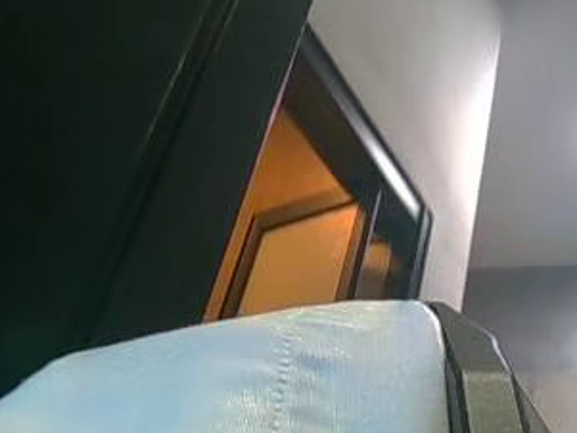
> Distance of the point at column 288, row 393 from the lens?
Roughly 78mm from the viewpoint.
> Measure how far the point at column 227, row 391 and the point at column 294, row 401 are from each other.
~7mm
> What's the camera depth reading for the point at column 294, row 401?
Around 77mm.
